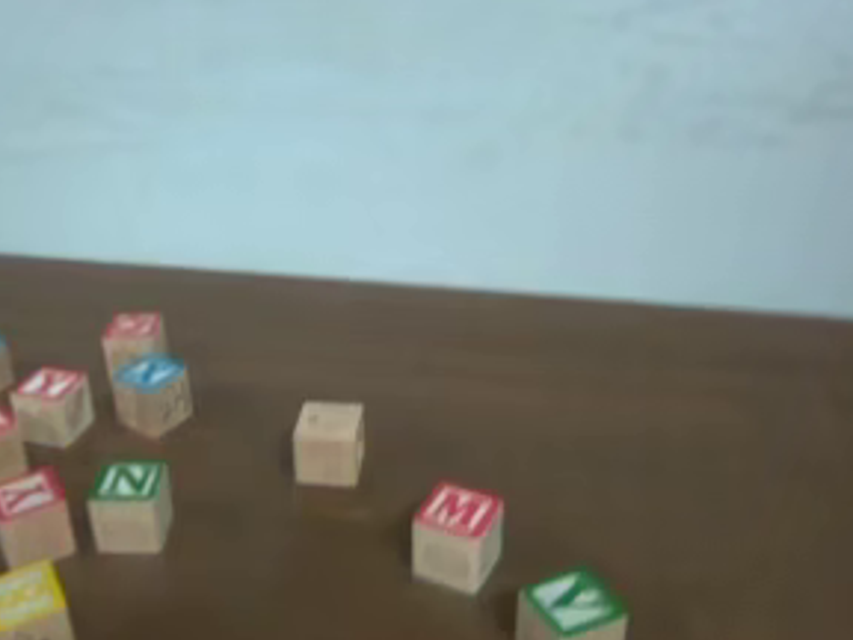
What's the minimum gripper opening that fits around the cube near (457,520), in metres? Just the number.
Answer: 0.037
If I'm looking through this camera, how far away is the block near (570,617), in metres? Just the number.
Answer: 0.355
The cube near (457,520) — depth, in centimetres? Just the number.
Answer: 40.7
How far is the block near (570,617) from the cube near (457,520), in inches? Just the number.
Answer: 2.7
